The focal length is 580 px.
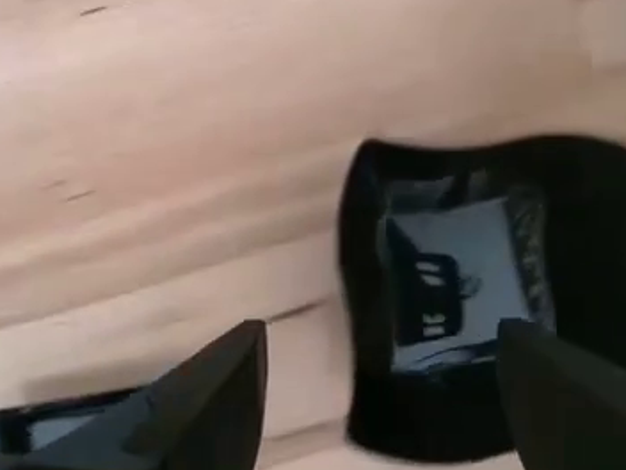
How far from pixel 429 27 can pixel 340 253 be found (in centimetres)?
7.8

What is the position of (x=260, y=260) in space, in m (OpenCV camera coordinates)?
(-0.017, 0.008, 0.185)

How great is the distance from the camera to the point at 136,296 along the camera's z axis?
0.18m

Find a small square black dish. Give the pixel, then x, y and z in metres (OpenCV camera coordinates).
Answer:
(498,299), at (0.061, 0.021, 0.185)

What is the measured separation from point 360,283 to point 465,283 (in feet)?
0.11

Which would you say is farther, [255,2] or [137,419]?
[255,2]

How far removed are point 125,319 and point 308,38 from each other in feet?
0.35

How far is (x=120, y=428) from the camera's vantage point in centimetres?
6.4

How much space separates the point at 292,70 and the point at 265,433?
117mm

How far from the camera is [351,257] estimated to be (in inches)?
7.26

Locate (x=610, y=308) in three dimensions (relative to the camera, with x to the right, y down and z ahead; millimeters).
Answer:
(100, 25, 187)

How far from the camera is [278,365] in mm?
186

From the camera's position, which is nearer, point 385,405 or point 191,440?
point 191,440

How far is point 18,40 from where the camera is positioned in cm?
18.1

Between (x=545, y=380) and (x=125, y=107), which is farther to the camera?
(x=125, y=107)

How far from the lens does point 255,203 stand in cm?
18.4

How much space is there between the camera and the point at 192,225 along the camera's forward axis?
0.18 m

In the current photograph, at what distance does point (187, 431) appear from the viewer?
64 mm
